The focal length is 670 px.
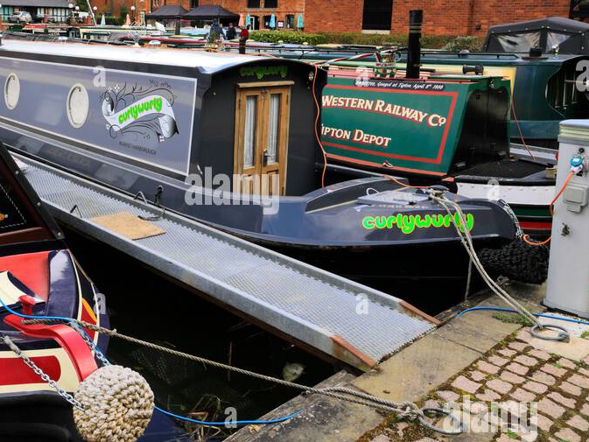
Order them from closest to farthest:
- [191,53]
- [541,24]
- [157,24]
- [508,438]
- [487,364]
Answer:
[508,438]
[487,364]
[191,53]
[541,24]
[157,24]

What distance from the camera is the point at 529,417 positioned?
13.7ft

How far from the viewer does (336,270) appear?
6623mm

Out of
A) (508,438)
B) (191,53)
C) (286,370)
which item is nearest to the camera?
(508,438)

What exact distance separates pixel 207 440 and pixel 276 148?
3.43 m

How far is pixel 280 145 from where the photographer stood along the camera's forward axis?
24.3ft

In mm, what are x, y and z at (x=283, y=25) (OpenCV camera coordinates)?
(-808, -13321, 46014)

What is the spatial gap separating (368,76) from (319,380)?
14.9 ft

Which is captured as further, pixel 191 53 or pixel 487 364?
pixel 191 53

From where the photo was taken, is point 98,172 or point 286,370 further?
point 98,172

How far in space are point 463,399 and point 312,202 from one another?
2998 mm

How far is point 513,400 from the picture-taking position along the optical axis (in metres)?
4.36

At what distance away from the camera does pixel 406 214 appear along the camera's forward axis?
253 inches

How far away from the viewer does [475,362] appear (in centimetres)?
479

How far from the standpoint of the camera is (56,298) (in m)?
4.05

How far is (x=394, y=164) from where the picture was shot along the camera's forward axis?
8695 mm

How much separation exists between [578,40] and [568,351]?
9122 mm

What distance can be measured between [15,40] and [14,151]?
118 inches

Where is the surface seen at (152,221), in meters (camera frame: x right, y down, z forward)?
(-1.53, 0.01, 7.07)

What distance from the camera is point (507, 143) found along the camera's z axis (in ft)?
28.7

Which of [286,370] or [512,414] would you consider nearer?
[512,414]

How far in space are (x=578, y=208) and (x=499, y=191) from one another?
2107 mm

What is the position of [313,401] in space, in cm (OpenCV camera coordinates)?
(11, 113, 420)
